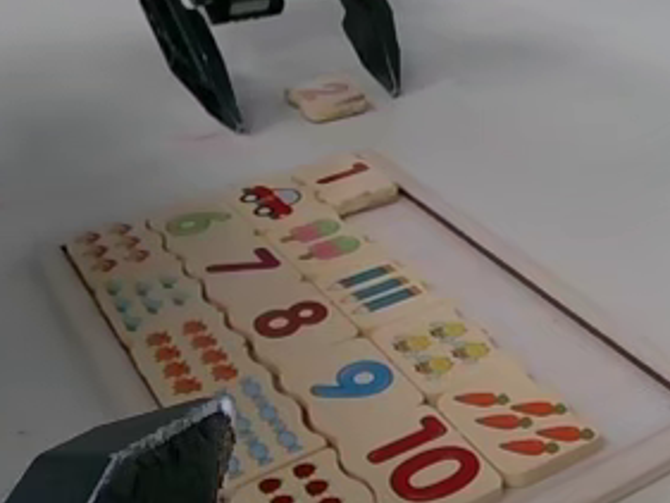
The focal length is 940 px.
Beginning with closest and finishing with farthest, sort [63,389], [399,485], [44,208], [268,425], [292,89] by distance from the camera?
1. [399,485]
2. [268,425]
3. [63,389]
4. [44,208]
5. [292,89]

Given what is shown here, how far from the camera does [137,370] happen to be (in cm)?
26.5

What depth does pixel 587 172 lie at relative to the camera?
1.149 feet

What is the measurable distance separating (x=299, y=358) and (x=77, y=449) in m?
0.179

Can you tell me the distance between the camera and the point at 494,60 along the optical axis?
0.466 m

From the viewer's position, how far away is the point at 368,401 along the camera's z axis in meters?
0.237

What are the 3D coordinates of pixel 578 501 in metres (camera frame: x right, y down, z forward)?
(0.055, 0.056, 0.202)

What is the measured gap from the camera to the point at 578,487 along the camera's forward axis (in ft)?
0.673

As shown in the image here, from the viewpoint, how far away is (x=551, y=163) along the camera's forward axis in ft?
1.180

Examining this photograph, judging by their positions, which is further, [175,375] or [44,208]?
[44,208]

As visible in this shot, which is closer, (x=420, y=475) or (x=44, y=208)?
(x=420, y=475)

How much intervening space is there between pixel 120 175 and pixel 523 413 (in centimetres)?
21.8

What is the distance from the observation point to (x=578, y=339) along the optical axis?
25.5cm

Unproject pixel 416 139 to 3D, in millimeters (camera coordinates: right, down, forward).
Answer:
(34, -46, 393)

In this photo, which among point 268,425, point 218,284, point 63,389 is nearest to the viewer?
point 268,425

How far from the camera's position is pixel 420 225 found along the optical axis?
325 mm

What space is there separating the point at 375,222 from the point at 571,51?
194mm

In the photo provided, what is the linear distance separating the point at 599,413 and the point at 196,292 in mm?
131

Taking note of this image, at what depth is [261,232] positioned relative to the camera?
1.069 feet

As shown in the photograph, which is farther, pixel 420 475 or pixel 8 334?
pixel 8 334

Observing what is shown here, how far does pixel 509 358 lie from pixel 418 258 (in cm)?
6.6

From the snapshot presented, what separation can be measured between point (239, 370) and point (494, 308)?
0.077m

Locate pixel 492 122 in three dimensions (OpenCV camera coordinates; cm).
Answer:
(6.7, -5.4, 40.0)
